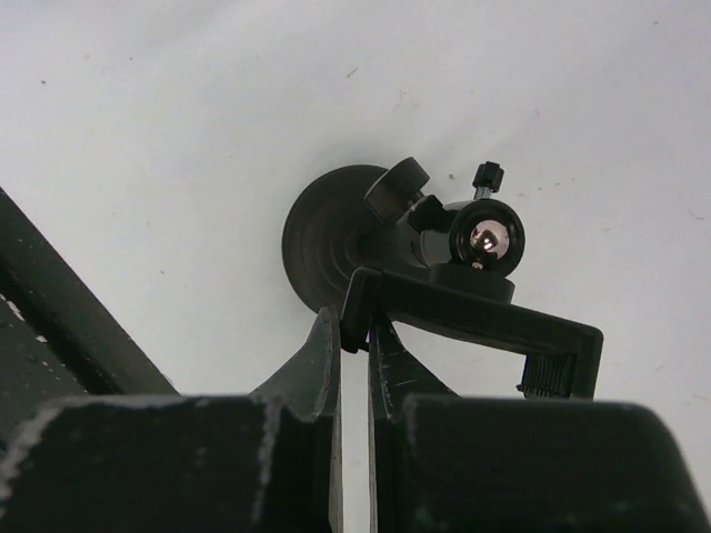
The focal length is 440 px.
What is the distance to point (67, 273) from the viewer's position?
0.939ft

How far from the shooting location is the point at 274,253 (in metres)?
0.305

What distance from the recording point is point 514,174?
0.330 meters

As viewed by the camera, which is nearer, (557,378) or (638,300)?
(557,378)

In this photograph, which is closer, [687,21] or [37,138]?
[37,138]

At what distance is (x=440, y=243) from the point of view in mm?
181

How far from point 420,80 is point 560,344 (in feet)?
0.807

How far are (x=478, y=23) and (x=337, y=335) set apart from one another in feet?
1.015

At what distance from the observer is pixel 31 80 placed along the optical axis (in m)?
0.285

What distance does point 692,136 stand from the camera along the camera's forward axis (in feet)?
1.157

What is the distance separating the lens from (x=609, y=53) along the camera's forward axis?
343 millimetres

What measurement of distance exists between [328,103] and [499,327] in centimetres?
23.0

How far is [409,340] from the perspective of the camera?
0.318 metres

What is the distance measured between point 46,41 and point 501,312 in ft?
1.107

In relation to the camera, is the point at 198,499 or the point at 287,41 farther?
the point at 287,41

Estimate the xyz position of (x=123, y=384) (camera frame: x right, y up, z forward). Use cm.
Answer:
(-15.8, -7.7, 28.8)

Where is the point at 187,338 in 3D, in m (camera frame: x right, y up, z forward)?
(-0.119, -0.047, 0.296)
